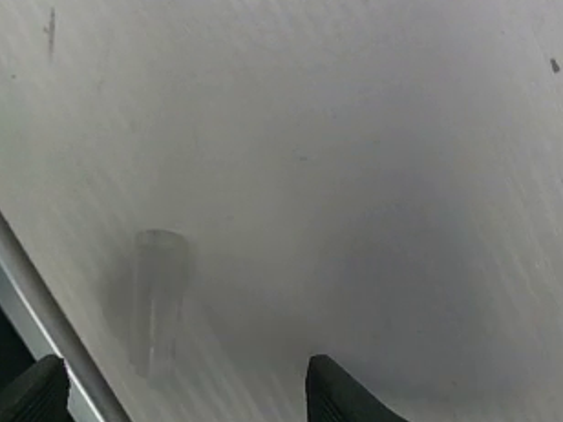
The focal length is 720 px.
The spot at pixel column 222, row 243 appears at a camera distance of 15 cm.
The spot at pixel column 386, row 373 appears at a camera distance of 15 cm.
The spot at pixel column 101, row 274 appears at a camera distance of 16 cm.
The spot at pixel column 72, row 351 appears at a camera distance of 17 cm.
The spot at pixel column 214, row 316 appears at a camera distance of 15 cm.
The spot at pixel column 382, row 4 appears at a camera distance of 13 cm.
